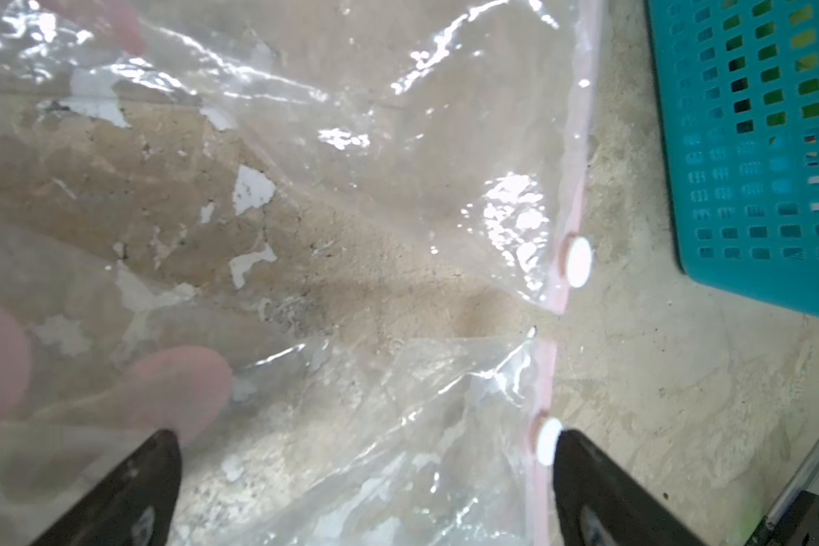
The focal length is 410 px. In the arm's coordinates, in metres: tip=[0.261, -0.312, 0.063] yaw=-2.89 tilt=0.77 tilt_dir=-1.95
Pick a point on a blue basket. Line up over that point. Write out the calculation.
Blue basket: pixel (809, 141)
Spot straight below the gripper: (299, 400)
Gap right in the image ≈ 0.219 m
Gap up in the image ≈ 0.098 m
Image right, in the arm's axes = (cos(yaw), sin(yaw)) = (cos(-2.89), sin(-2.89)) = (-0.969, -0.249)
Image up, in the arm's axes = (-sin(yaw), cos(yaw)) = (0.249, -0.969)
Move = gap right × image right + gap up × image up = 0.219 × (-0.969, -0.249) + 0.098 × (0.249, -0.969) = (-0.188, -0.149) m
Target = tip + move = (0.261, -0.312) + (-0.188, -0.149) = (0.073, -0.461) m
Distance to move = √((-0.188)² + (-0.149)²) = 0.240 m
Lined up before the move (within 0.02 m)? 0.240 ≥ 0.02, so no
